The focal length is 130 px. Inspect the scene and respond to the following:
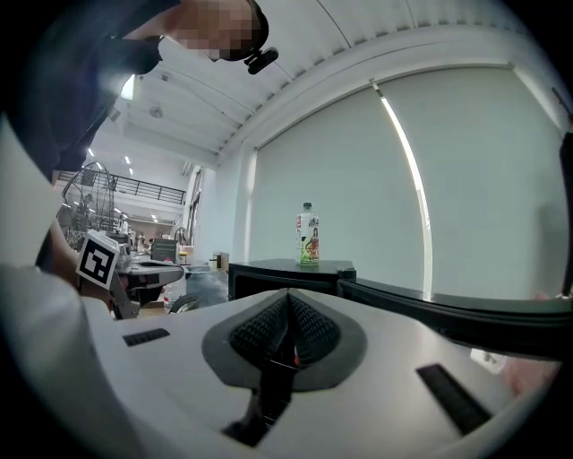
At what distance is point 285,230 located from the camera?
135.1cm

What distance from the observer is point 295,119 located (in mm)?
1384

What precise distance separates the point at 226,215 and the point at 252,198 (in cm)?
46.7

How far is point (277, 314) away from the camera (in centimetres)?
9.1

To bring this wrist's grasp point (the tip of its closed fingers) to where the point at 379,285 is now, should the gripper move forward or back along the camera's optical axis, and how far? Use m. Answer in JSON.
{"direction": "forward", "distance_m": 0.075}

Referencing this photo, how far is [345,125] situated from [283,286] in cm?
136.7

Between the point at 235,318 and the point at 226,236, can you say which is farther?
the point at 226,236

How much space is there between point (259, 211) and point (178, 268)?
1499mm

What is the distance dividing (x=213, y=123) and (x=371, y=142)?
2.27 m

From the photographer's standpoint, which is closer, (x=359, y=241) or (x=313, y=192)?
(x=359, y=241)

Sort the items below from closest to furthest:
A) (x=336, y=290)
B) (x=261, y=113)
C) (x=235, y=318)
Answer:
(x=235, y=318), (x=336, y=290), (x=261, y=113)

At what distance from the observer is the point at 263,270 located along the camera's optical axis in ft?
1.23

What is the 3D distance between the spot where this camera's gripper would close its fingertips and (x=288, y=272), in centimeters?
24.6

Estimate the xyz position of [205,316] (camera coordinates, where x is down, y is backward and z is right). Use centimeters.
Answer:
(5.3, -6.5, -5.0)

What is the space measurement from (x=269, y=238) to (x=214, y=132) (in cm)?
211.2

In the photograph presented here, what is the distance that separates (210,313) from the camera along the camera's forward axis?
0.225 ft

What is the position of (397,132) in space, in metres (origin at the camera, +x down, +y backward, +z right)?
(-0.703, -0.716, 0.797)

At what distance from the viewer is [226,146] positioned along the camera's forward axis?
2149mm

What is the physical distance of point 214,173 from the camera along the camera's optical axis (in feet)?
8.54

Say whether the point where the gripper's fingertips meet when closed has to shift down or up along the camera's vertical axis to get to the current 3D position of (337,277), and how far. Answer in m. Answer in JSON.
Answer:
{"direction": "down", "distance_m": 0.063}

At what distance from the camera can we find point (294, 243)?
126.1 cm

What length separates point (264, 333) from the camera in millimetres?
77

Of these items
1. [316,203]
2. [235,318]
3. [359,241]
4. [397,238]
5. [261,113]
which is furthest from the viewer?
[261,113]

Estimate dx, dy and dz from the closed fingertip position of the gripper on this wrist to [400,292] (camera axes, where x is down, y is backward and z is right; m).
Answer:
(0.032, -0.030, 0.152)

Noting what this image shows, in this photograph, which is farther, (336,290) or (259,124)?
(259,124)

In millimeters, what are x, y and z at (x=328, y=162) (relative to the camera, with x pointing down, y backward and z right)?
(-570, -1103, 343)
